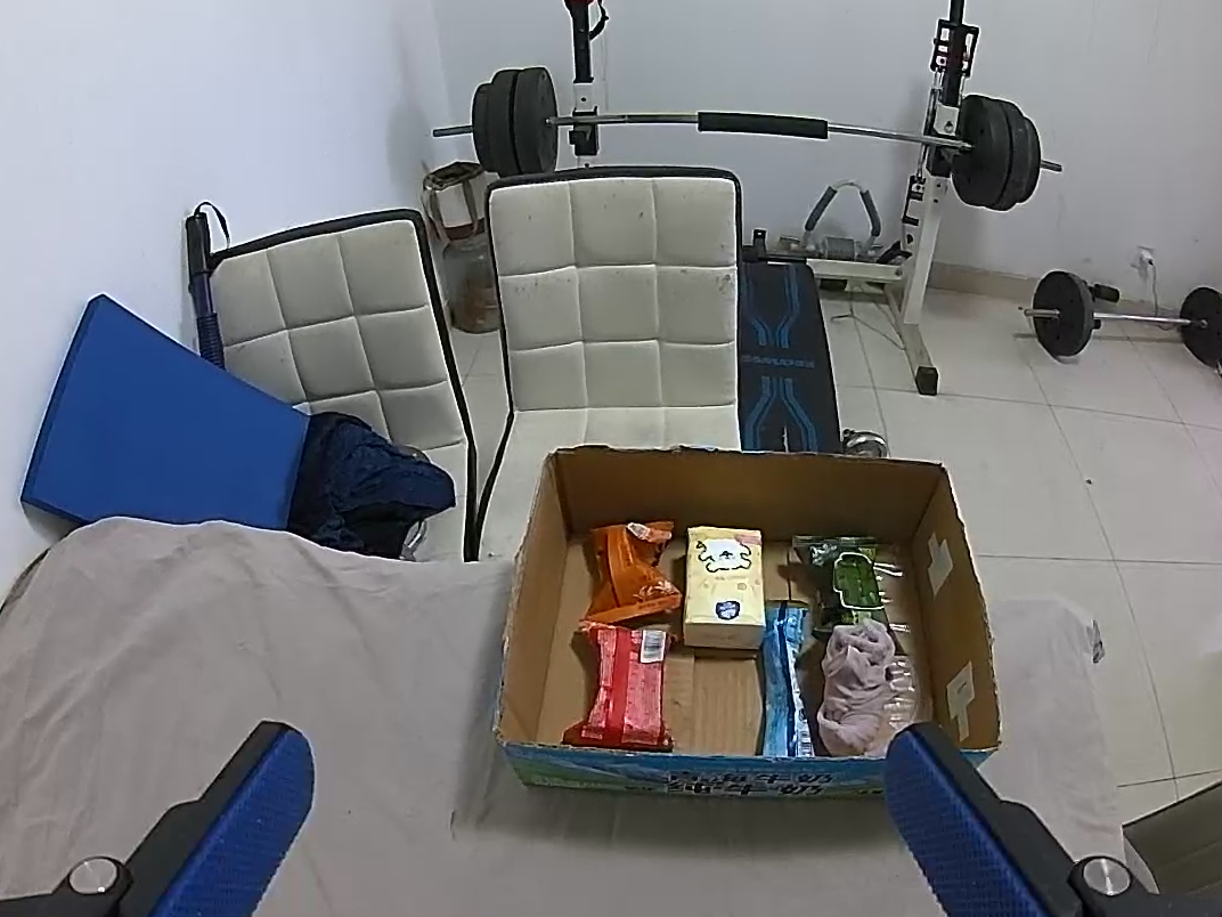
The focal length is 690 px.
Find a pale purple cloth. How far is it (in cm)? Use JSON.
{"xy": [860, 688], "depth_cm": 46.6}
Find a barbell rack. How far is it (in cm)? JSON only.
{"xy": [758, 124], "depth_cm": 157.5}
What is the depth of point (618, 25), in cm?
165.4
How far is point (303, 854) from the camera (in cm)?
47.1
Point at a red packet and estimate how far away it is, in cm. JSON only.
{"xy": [621, 688], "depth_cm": 50.7}
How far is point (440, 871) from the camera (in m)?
0.465
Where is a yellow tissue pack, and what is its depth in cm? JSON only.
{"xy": [722, 587], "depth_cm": 55.5}
